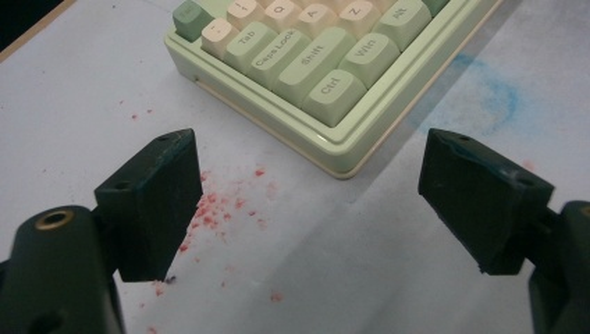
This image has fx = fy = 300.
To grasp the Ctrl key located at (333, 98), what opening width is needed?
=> 2 cm
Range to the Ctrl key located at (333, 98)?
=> 12 cm
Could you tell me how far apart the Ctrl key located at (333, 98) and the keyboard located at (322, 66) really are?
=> 2 cm
